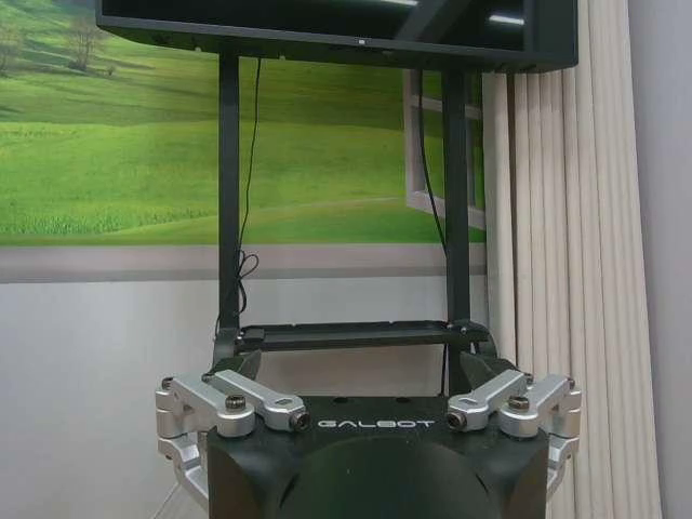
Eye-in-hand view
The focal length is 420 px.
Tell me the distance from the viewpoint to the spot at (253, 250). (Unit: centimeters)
About 104 cm from the camera.
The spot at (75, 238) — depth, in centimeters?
98 cm, roughly.
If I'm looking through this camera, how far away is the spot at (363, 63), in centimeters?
90 cm.
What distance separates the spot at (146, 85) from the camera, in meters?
It's about 1.01 m away.
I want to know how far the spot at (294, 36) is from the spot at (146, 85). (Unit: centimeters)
About 43 cm, straight-line.
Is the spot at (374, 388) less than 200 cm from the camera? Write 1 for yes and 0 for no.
1
